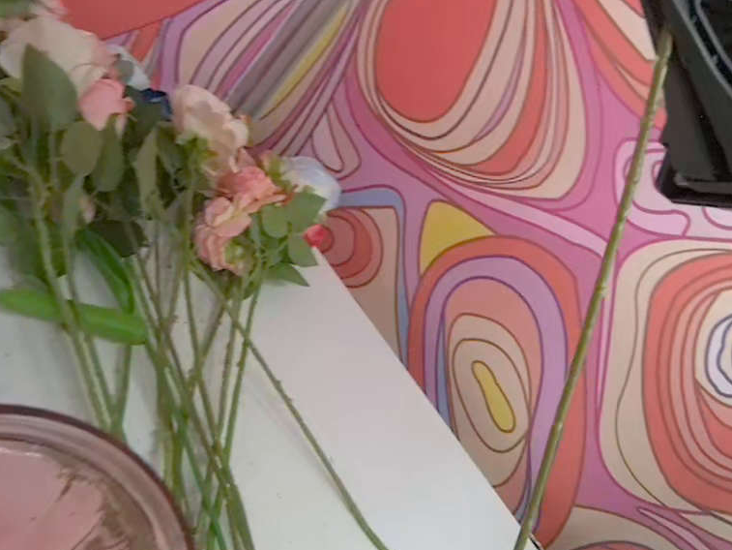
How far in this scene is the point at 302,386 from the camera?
2.182ft

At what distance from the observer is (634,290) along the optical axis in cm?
71.5

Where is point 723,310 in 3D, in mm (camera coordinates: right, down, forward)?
(404, 38, 667)

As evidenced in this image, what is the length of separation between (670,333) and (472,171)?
12.04 inches

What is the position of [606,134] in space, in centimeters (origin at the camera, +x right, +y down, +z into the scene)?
(28.5, -15.5, 72.1)

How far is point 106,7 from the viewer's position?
29.49 inches

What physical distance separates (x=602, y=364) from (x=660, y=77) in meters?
0.590

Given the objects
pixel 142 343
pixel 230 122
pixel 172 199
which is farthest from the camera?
pixel 230 122

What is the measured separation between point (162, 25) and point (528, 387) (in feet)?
1.928

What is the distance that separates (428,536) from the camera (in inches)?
25.21

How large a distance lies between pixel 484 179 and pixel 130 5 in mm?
430

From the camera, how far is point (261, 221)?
2.307 ft

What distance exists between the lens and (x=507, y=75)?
78.1cm

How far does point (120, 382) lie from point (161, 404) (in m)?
0.032

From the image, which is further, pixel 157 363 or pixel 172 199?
pixel 172 199

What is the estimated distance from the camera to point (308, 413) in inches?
25.48

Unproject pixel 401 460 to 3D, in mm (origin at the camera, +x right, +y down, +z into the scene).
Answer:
(44, 181, 688)

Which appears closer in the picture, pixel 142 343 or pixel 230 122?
pixel 142 343

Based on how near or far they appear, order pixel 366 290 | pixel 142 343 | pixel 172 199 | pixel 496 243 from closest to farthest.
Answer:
pixel 142 343 → pixel 172 199 → pixel 496 243 → pixel 366 290

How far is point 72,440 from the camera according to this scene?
0.224m

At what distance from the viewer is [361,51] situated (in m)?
0.888

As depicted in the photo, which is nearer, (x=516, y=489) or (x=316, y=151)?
(x=516, y=489)

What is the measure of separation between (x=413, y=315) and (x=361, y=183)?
7.17 inches
